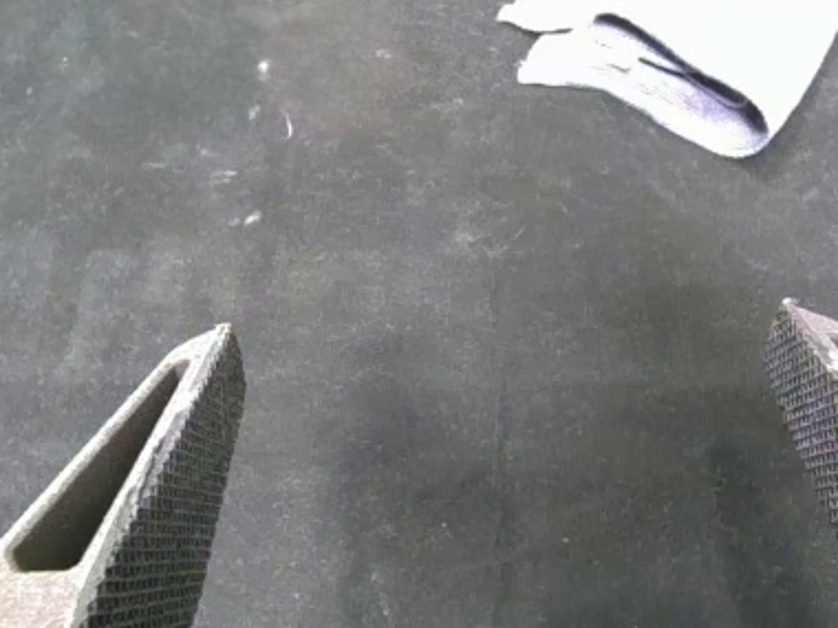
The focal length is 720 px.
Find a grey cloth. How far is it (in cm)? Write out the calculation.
Location: (704, 47)
Edges: (521, 63), (821, 63)
Span in pixels = 821 - 521 = 300 px
Physical span ≈ 10.1 cm
Distance from the camera = focal length × physical span / span in pixels = 720 × 10.1 / 300 = 24.2 cm
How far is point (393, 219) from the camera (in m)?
0.223
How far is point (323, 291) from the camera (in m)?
0.211
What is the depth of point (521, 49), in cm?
25.2
